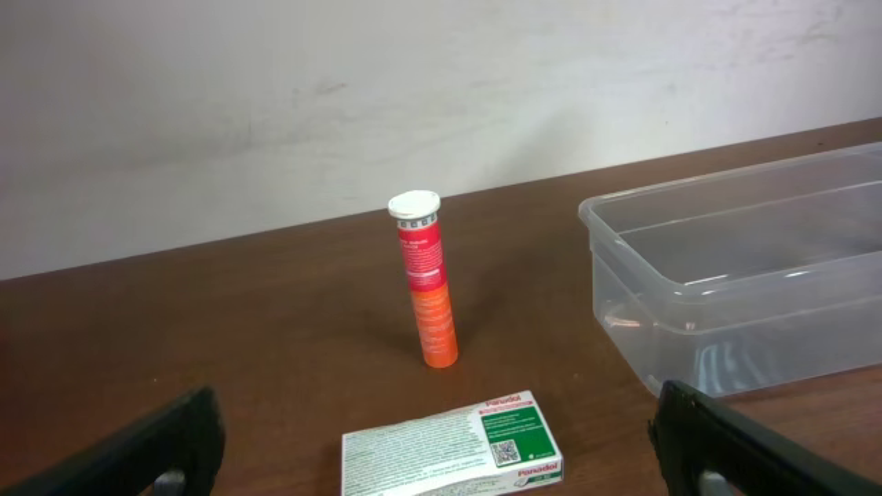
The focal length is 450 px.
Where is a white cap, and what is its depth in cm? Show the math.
Position in the image: (415, 204)
Edge pixels: (387, 208), (439, 201)
Apparent span = √((439 - 387)² + (208 - 201)²) = 52 px
Real span ≈ 3.3 cm
Distance from the camera = focal length · real span / apparent span = 450 · 3.3 / 52 = 28.6 cm
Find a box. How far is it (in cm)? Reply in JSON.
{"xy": [736, 252], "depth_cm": 38.1}
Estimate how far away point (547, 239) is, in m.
0.499
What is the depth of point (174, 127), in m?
0.554
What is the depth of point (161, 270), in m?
0.567
